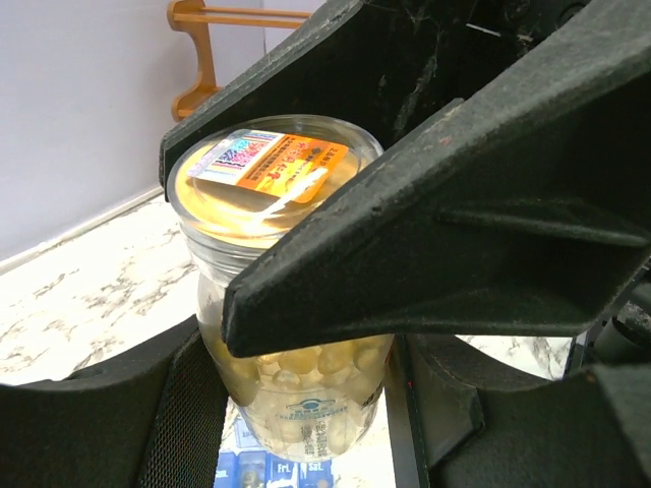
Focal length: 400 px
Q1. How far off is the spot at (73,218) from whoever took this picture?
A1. ~661 millimetres.

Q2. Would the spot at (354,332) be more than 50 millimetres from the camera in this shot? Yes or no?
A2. Yes.

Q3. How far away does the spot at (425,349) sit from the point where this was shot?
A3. ~88 millimetres.

